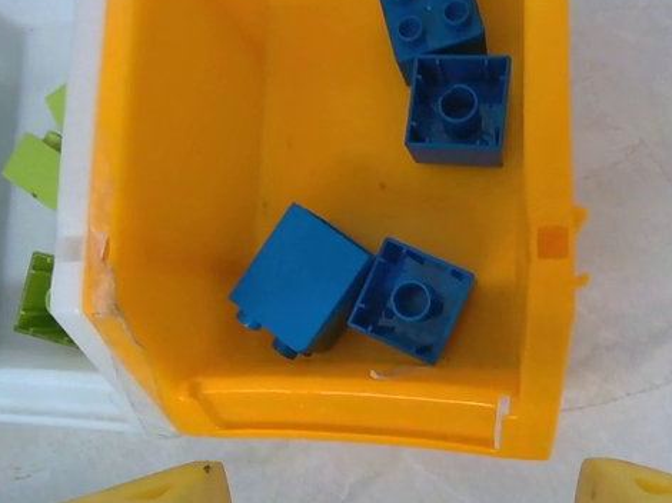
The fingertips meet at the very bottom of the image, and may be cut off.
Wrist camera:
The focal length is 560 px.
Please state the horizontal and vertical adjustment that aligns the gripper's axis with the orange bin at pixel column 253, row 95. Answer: 55 millimeters left, then 41 millimeters up
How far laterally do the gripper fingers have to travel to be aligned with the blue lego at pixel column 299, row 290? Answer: 31 millimeters left
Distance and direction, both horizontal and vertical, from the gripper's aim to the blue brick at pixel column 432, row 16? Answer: 11 millimeters right, then 69 millimeters up
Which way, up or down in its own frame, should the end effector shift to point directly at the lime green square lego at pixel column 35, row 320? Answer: down
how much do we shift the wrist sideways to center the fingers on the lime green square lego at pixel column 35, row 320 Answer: 138 millimeters left
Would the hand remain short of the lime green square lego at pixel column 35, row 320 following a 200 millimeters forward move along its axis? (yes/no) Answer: no
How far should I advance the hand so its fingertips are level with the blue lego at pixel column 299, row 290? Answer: 90 millimeters
